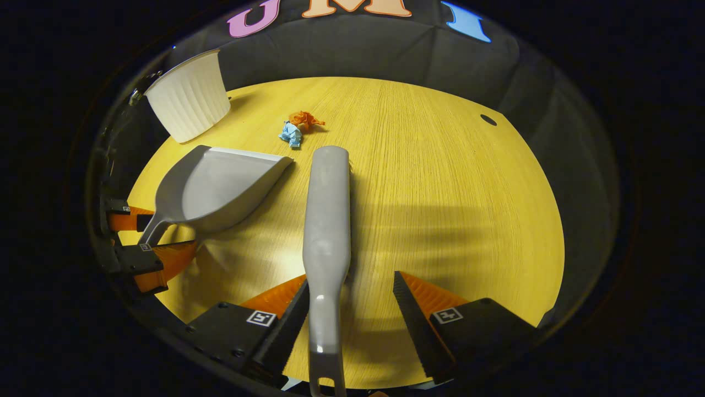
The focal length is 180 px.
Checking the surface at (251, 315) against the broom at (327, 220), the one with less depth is the surface at (251, 315).
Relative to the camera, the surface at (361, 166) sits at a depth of 22.4 centimetres.
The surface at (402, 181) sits 21.2 centimetres from the camera.
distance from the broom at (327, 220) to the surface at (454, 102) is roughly 52.2 centimetres
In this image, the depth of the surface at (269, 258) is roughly 16.1 centimetres.
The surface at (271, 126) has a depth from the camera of 27.6 centimetres.
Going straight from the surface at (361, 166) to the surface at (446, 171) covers 12.4 centimetres.
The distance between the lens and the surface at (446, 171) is 22.6 centimetres.
